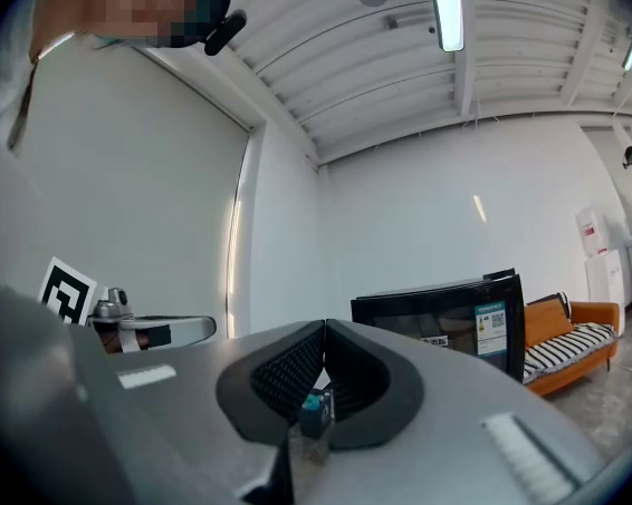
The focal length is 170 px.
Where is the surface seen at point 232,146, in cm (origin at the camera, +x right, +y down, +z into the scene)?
(-73.1, -89.6, 122.1)

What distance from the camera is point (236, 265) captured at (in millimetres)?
1091

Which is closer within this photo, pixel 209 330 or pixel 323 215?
pixel 209 330

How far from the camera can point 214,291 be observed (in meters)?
1.011

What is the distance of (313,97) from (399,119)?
104.5cm

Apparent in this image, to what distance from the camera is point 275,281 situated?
3.877 ft

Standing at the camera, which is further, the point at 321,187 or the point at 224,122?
the point at 321,187

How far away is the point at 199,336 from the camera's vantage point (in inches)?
5.63

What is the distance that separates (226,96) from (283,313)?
1.824 meters

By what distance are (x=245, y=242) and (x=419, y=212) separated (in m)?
1.583

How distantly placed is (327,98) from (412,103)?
3.125 feet

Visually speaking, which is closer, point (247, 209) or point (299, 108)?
point (247, 209)

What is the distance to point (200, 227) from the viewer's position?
38.39 inches

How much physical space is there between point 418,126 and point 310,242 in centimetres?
180.6

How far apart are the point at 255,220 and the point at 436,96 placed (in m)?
2.238

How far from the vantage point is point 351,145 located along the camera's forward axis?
5.977 feet

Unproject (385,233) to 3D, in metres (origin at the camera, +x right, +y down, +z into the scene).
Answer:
(0.712, -0.189, 1.628)

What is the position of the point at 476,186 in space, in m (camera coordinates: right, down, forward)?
(1.576, -0.623, 1.181)

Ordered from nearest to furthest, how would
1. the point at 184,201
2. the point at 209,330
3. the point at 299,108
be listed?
the point at 209,330, the point at 184,201, the point at 299,108

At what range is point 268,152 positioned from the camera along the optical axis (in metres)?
1.294

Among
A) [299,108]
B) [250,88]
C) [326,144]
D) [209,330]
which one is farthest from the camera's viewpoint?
[326,144]

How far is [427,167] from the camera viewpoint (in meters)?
1.460

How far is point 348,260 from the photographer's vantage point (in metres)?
1.793
